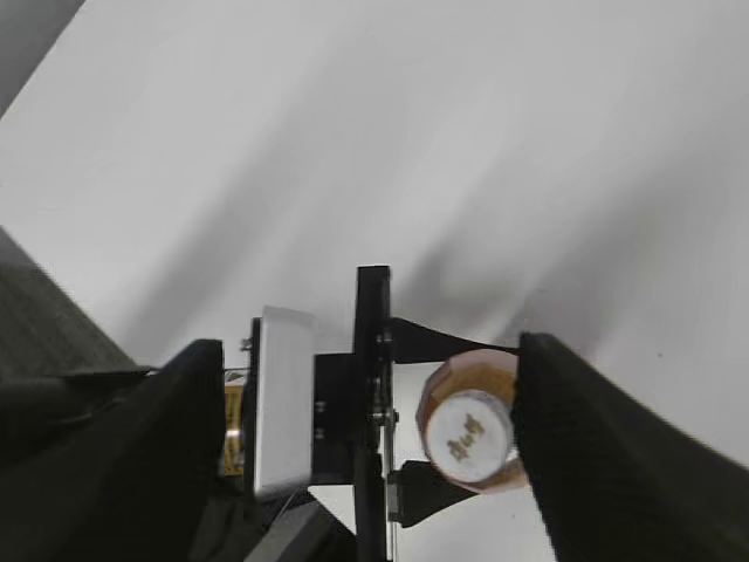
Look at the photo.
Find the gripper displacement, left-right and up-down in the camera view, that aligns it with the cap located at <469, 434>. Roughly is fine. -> 0.03 meters right, 0.06 meters down
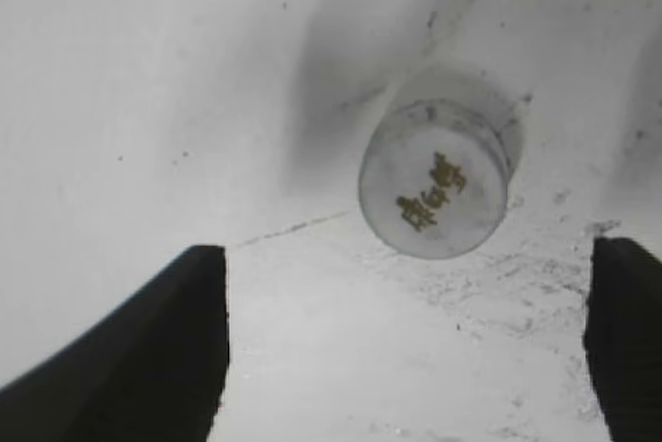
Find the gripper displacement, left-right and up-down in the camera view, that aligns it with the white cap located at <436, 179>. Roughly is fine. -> 0.01 meters right, 0.01 meters up
